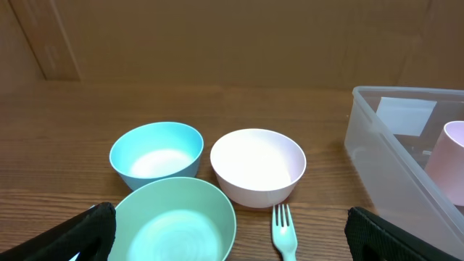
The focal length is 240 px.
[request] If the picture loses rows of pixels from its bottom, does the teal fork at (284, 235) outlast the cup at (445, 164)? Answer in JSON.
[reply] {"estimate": "no"}
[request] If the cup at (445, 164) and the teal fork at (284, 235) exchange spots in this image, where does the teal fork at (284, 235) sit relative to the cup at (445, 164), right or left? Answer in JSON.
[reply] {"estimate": "right"}
